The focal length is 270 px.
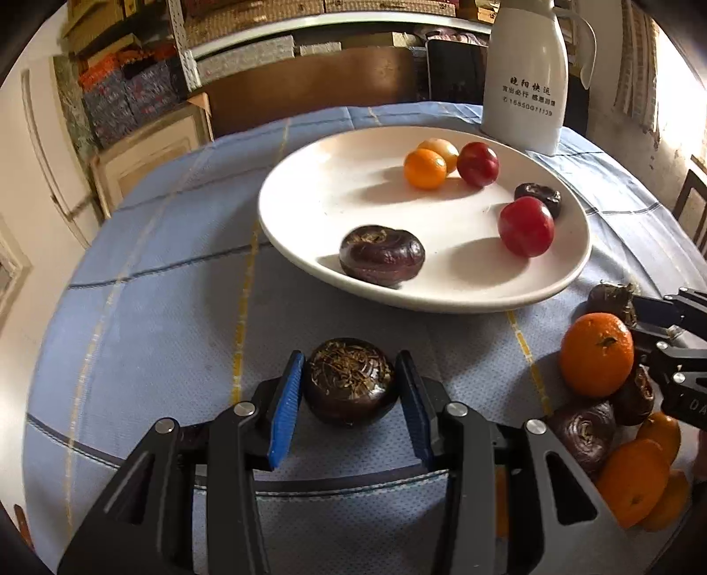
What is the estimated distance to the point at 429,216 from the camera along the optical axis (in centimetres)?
19.1

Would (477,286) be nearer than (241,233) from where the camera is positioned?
Yes

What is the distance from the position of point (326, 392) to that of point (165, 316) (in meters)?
0.14

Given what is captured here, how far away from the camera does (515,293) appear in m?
0.13

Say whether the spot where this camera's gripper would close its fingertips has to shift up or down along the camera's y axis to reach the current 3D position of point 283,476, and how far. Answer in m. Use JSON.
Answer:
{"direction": "down", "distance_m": 0.048}

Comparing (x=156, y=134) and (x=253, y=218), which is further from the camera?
(x=156, y=134)

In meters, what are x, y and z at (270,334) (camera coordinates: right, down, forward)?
(-0.045, 0.024, 0.148)

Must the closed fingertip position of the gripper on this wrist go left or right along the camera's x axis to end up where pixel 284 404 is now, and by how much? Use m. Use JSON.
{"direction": "left", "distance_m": 0.021}

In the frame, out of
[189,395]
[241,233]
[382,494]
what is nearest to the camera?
[382,494]

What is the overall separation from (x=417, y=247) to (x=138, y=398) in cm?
19.3

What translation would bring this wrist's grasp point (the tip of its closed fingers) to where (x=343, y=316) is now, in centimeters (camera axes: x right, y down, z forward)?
(-0.3, -2.1, 2.0)

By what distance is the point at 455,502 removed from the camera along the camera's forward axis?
0.04 metres

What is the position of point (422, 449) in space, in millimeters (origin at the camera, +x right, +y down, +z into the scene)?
(22, 48, 70)

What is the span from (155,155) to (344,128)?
926 millimetres

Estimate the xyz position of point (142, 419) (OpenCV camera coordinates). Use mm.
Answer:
(-125, 77, 114)

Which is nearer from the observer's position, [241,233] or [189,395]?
[189,395]

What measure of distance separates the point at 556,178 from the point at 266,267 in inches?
10.16

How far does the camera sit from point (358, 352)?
11.1 centimetres

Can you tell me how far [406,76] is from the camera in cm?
81.3

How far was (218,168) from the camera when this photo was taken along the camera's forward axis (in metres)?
0.33

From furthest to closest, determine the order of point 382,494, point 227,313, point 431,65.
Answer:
point 431,65 → point 227,313 → point 382,494

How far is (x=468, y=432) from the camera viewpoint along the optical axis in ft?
0.21

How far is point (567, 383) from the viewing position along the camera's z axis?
10.3cm

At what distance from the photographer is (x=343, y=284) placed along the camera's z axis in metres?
0.12

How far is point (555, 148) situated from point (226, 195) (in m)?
0.48

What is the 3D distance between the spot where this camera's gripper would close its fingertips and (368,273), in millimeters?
45

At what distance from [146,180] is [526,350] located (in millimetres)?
592
